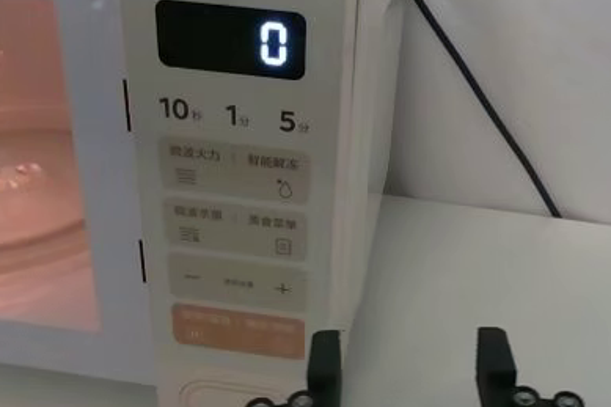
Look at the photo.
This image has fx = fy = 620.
> Depth reading at the button near (200, 277)? Use inches. Number only.
10.4
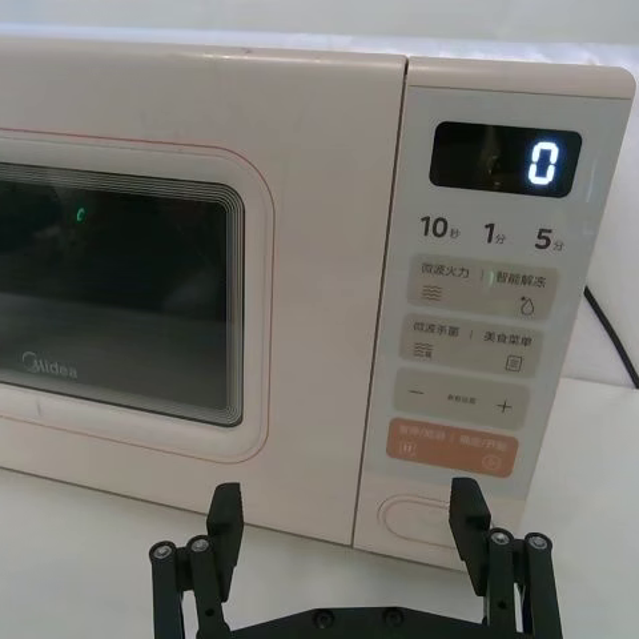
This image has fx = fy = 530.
> Depth reading at the button near (457, 398)? Use inches. Number only.
9.5
